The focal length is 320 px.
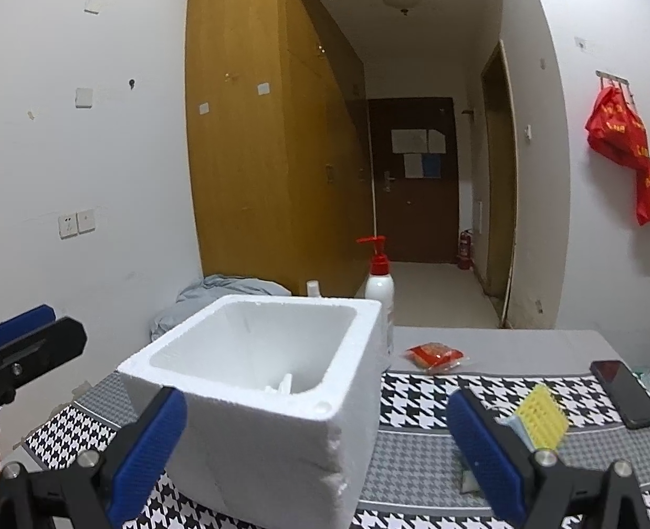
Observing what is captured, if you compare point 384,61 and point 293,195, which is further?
point 384,61

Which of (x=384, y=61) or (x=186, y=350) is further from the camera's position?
(x=384, y=61)

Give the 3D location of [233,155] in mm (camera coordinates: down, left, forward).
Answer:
(-565, 460, 1536)

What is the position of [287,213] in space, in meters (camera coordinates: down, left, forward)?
(-0.249, 0.179, 1.538)

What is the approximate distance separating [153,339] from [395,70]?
3829mm

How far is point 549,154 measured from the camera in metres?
1.201

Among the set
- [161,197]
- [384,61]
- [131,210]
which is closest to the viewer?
[131,210]

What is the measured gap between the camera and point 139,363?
8.37 inches

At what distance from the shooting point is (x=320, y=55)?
1.915 metres

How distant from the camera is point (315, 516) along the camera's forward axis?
7.08 inches

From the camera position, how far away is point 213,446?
18.5cm

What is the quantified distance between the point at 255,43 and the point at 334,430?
1.747 m

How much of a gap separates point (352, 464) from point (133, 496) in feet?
0.577

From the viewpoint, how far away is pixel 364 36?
2690 millimetres

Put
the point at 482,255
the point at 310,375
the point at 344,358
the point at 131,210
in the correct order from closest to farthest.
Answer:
the point at 344,358
the point at 310,375
the point at 131,210
the point at 482,255

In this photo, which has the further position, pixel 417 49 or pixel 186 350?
pixel 417 49

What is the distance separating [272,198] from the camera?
1.538m

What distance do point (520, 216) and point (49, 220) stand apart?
2.413 m

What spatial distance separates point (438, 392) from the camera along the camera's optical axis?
0.399 m

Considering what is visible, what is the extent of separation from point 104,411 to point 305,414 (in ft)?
1.362

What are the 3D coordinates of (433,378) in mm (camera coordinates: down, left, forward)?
(163, -161, 431)

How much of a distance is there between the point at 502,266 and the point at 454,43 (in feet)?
7.939

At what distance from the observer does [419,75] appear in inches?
130.63
